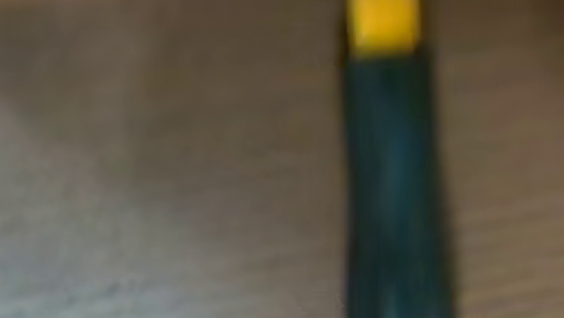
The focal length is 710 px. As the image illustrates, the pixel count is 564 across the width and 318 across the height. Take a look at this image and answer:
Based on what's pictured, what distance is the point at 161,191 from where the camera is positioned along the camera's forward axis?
14.3cm

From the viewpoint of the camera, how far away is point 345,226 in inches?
5.85

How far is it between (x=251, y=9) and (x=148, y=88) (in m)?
0.025

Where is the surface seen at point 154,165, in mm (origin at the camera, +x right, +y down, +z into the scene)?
(-25, 2, 142)

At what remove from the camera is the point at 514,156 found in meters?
0.150

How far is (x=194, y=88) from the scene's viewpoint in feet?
0.461

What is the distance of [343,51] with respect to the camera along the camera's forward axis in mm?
142

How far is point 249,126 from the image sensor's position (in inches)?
5.62

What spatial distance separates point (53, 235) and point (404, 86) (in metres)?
0.074

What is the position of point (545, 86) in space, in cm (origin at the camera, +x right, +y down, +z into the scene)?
(5.4, -1.4, 14.9)

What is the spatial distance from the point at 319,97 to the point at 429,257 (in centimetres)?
3.8

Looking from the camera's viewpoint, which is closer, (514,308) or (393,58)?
(393,58)

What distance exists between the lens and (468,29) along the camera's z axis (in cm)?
14.5

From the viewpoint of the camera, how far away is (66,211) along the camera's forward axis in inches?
5.57

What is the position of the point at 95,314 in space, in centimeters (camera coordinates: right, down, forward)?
(-3.9, 3.3, 14.6)

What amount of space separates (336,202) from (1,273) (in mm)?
70

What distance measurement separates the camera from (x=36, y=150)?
0.139m

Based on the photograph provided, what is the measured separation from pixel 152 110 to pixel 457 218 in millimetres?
67
